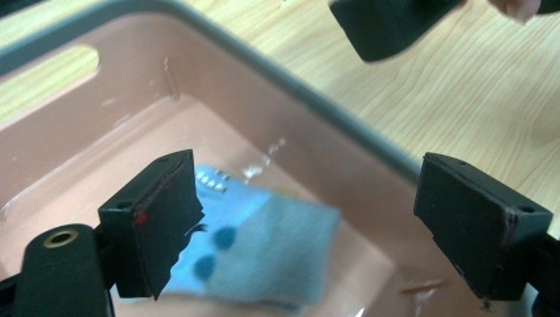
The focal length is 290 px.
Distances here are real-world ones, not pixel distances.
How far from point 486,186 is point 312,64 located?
231 mm

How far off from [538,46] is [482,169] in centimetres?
18.0

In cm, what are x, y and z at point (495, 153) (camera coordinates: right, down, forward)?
(17.7, -0.4, 23.3)

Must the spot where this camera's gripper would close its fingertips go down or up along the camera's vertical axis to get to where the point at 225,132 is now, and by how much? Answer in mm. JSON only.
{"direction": "up", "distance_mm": 29}

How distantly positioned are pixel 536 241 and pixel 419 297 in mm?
135

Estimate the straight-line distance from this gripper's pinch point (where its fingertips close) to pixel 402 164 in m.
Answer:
0.053

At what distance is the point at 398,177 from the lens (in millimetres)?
141

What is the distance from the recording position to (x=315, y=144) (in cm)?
17.4

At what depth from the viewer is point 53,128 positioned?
19.6 centimetres

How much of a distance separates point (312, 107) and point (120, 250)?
0.375 ft

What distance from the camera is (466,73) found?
0.277 meters

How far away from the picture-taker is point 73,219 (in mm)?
197

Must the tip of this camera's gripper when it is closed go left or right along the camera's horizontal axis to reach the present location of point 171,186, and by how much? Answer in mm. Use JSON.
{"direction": "left", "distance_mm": 40}

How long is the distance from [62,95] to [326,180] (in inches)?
7.23

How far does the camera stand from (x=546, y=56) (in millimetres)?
290

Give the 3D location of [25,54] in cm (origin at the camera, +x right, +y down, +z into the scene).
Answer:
(-14.5, -5.9, 16.2)

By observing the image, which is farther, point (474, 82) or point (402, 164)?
point (474, 82)

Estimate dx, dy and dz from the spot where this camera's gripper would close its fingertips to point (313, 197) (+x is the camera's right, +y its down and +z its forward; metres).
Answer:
(0.015, 0.021, 0.096)

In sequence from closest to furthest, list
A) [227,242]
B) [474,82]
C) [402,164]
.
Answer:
1. [402,164]
2. [227,242]
3. [474,82]

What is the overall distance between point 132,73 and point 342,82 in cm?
17.8

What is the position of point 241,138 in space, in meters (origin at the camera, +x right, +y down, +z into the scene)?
(-0.032, -0.017, 0.234)

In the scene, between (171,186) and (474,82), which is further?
(474,82)

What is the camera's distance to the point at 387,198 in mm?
157

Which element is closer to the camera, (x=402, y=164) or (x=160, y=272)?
(x=160, y=272)

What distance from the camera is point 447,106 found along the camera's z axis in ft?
0.840

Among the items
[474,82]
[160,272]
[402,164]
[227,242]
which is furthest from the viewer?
[474,82]

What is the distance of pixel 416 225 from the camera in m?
0.153
